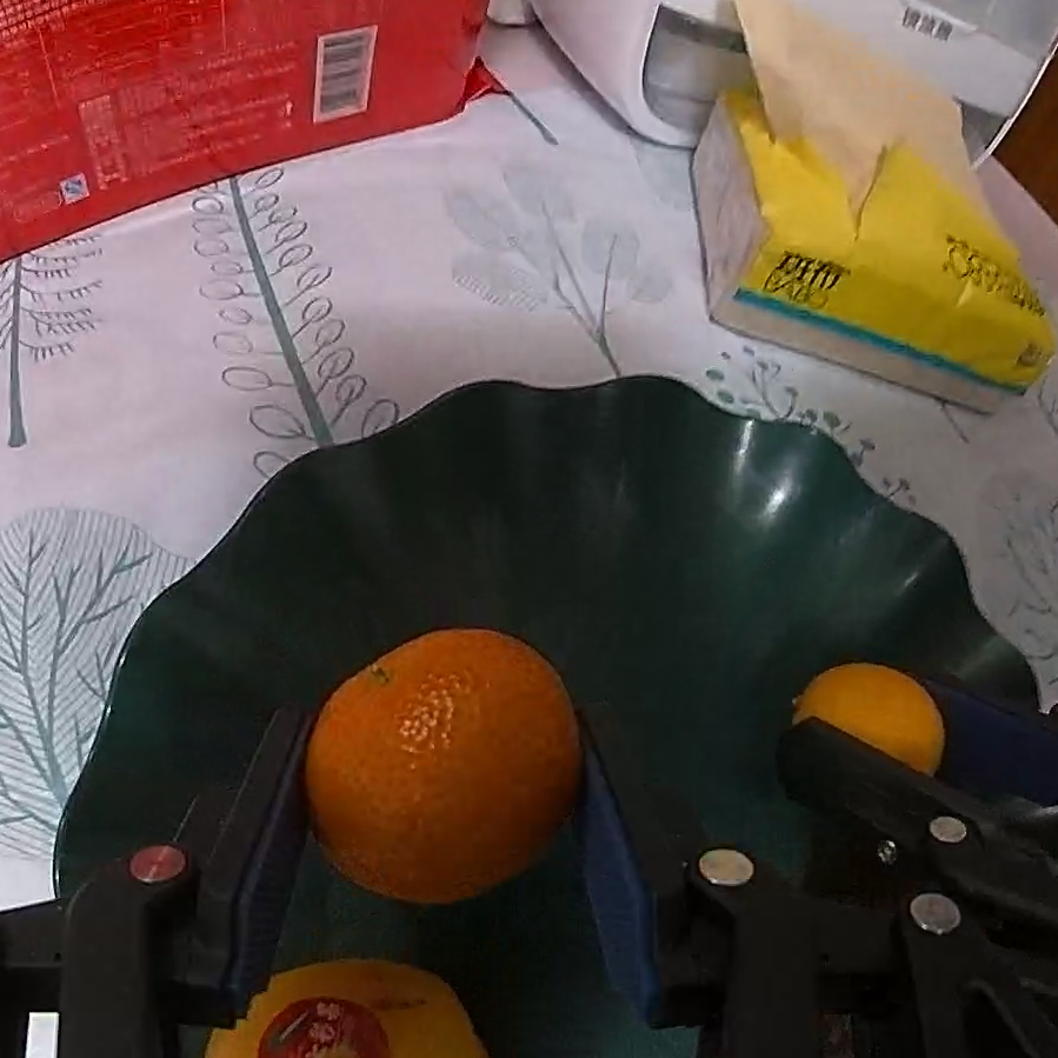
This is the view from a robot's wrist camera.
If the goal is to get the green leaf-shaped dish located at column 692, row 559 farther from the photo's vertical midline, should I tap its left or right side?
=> left
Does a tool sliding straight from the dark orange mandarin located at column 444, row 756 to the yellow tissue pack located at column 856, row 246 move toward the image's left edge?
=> no
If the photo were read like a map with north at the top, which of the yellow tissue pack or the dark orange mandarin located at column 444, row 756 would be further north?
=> the yellow tissue pack
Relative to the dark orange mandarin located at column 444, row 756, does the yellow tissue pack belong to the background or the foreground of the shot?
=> the background
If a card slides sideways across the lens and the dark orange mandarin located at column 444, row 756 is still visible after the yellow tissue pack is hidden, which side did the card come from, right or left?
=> right
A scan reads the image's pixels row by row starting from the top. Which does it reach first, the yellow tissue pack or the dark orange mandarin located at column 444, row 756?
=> the yellow tissue pack
